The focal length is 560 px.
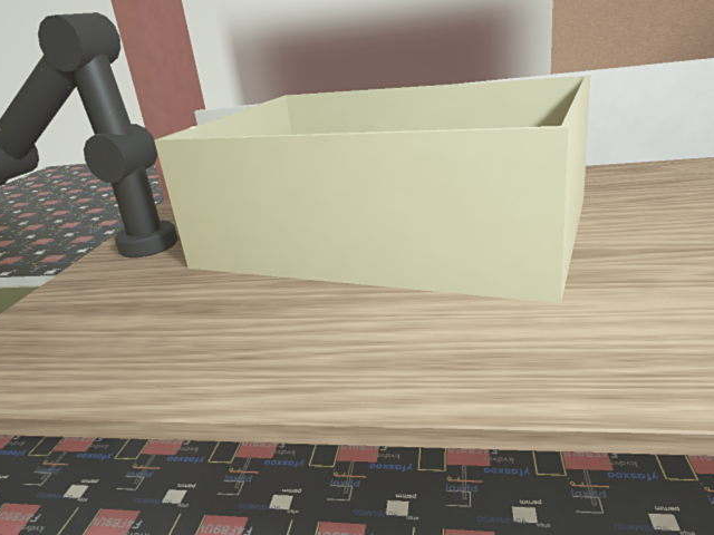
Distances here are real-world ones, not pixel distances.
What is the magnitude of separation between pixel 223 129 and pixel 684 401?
0.812m

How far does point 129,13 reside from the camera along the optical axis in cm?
212.0

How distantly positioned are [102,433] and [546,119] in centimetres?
84.8

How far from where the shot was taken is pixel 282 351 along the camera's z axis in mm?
675

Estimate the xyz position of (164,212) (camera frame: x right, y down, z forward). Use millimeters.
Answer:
(-441, -126, 1271)

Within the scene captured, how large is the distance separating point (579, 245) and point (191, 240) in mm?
617

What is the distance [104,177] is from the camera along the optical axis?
973mm

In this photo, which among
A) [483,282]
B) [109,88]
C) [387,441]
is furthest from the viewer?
[109,88]

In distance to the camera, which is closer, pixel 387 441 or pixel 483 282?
pixel 387 441

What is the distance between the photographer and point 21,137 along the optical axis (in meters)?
0.970

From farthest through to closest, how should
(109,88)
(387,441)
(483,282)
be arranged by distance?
1. (109,88)
2. (483,282)
3. (387,441)

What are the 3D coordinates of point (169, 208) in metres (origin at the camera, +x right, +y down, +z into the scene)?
(-0.438, -0.136, 1.292)

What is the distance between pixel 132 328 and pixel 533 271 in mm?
547

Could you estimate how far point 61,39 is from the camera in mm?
879

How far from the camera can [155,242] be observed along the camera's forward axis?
1020 mm

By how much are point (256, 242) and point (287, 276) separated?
0.237ft

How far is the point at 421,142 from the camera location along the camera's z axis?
0.688 metres

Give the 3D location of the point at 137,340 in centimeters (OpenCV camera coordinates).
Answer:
(-29.3, 9.8, 74.1)

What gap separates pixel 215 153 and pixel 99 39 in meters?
0.306

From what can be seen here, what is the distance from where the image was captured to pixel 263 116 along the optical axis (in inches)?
43.57

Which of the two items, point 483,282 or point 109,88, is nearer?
point 483,282

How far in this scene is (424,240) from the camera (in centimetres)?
74.5
